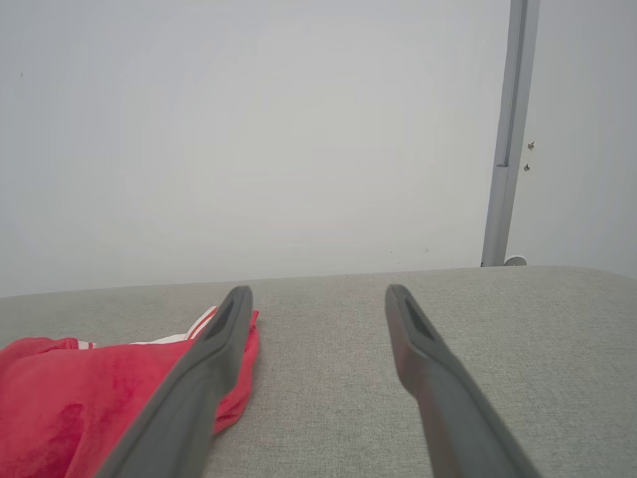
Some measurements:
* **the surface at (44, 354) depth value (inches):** 8.7
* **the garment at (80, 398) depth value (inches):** 7.6
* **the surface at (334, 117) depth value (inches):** 20.5
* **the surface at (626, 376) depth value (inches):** 10.3
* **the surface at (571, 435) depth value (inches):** 8.7
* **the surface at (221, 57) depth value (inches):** 19.3
